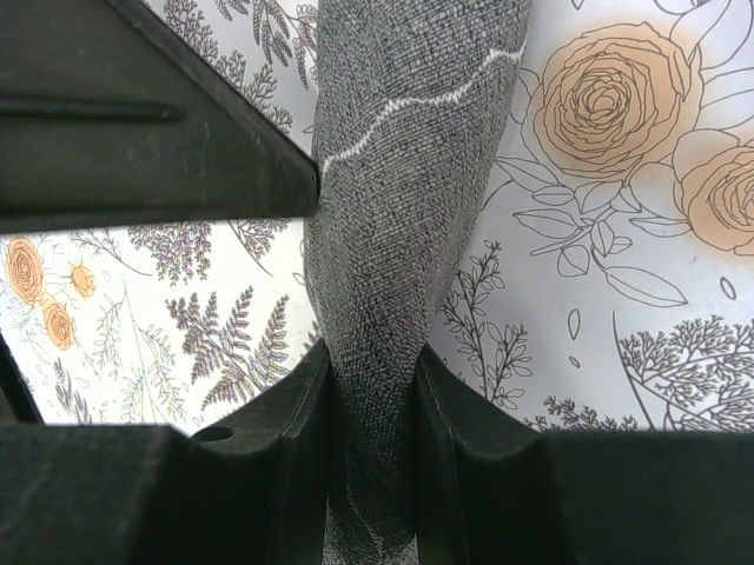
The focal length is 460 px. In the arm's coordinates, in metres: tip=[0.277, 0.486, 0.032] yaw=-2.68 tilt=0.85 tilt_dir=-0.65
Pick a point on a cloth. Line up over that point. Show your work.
Cloth: pixel (417, 75)
Where the gripper would land: (391, 338)
Gap right in the image: about 0.031 m
Gap up in the image: about 0.068 m
Image right, in the arm's axes = (cos(yaw), sin(yaw)) = (cos(-2.68), sin(-2.68)) = (-0.895, -0.445)
Image up, in the arm's axes = (-sin(yaw), cos(yaw)) = (0.445, -0.895)
Move = gap right * image right + gap up * image up = 0.031 * (-0.895, -0.445) + 0.068 * (0.445, -0.895) = (0.003, -0.075) m
Target = tip + move = (0.277, 0.486) + (0.003, -0.075) = (0.280, 0.411) m
Distance to move = sqrt(0.003^2 + (-0.075)^2) = 0.075 m
Lined up to begin with (within 0.02 m)? 0.075 >= 0.02, so no
